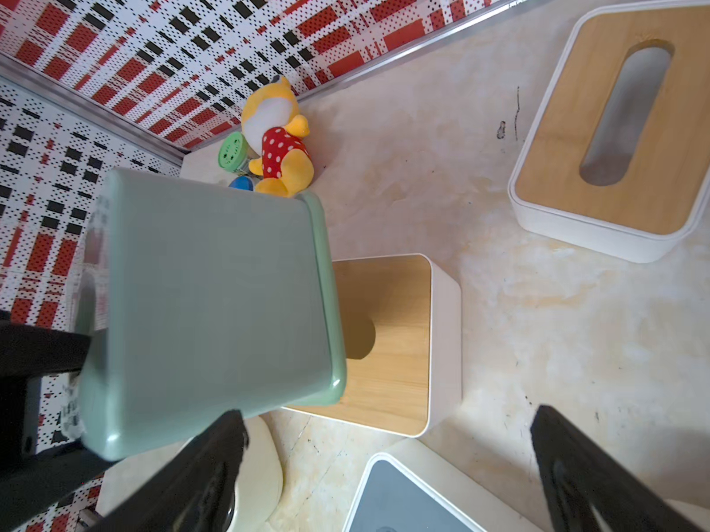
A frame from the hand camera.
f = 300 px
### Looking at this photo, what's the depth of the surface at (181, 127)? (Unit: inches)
29.3in

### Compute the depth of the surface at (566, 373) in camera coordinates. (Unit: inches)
9.5in

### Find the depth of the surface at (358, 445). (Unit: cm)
33.7cm

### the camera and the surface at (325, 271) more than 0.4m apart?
no

